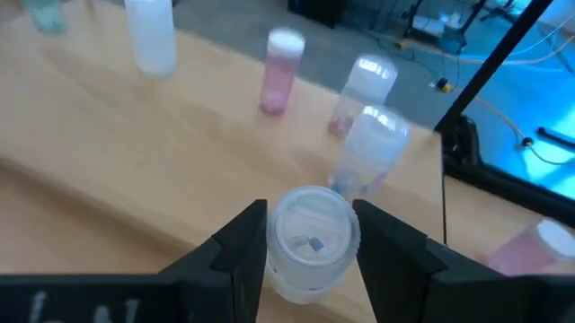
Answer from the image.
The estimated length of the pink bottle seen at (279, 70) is 6.8 centimetres.
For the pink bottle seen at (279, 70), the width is 2.4 centimetres.
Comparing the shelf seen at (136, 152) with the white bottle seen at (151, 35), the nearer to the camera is the shelf.
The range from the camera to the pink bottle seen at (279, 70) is 22.8 centimetres.
